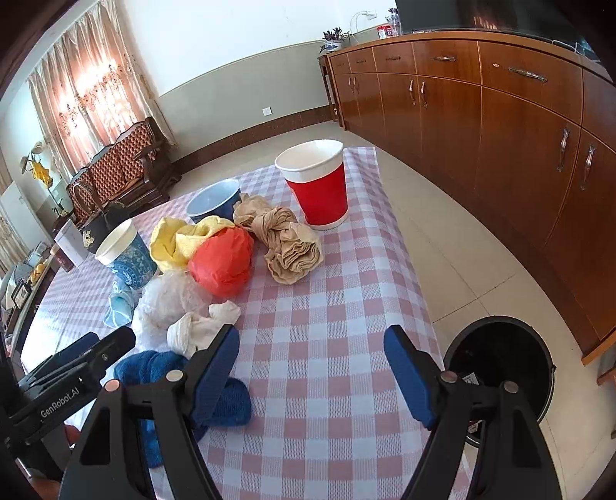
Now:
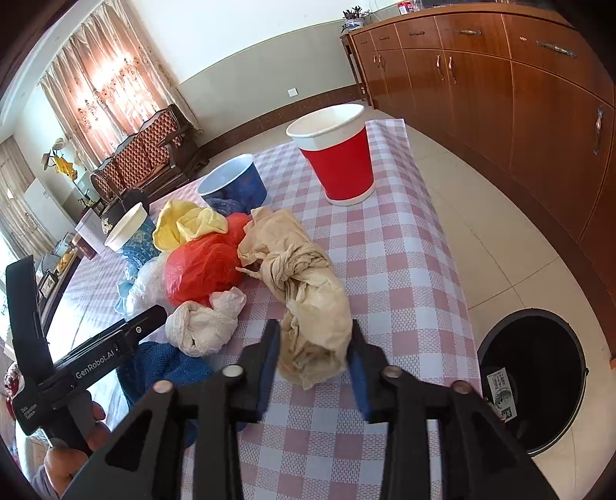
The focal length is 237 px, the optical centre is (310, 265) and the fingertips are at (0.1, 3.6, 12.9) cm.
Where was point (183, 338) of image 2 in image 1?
[188, 344]
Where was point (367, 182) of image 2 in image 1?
[342, 209]
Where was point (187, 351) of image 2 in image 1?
[191, 356]
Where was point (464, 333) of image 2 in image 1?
[427, 333]
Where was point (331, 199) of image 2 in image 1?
[310, 224]
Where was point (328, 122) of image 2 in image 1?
[312, 157]
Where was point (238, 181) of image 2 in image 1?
[226, 205]
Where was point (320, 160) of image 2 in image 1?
[303, 190]
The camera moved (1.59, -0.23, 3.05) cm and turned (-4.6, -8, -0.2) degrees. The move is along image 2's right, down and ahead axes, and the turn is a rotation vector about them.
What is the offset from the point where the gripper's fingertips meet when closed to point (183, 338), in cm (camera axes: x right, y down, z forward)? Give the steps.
Match in image 1: (188, 344)
Lens distortion: large, but it has little effect on this depth
Corrected for the turn = (188, 344) rotated by (4.6, 8, 0.2) degrees = (229, 319)
Shift in x = 229 − 183 = 46 px
Pixels from centre = 229 − 310 = -81 px
Depth = (focal length × move right − pixels from centre × move ahead) ÷ shift = (237 × 1.59 − (-81) × 3.05) ÷ 46 = (376.83 − (-247.05)) ÷ 46 = 623.88 ÷ 46 = 13.6 cm
Right of the camera ≈ -8.4 cm
Down from the camera ≈ 4.9 cm
Offset = (right, down, depth) − fingertips = (-8.4, 4.9, 13.6) − (0.1, 3.6, 12.9) = (-8.5, 1.3, 0.7) cm
Between the fingers? no
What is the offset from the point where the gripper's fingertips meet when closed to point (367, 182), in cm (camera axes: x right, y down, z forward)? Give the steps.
Match in image 1: (342, 209)
Lens distortion: too large to triangulate
Depth ≈ 19.9 cm
Right of the camera ≈ 5.1 cm
Down from the camera ≈ -7.5 cm
Offset = (right, down, depth) − fingertips = (5.1, -7.5, 19.9) − (0.1, 3.6, 12.9) = (5.0, -11.1, 7.0) cm
Between the fingers? no
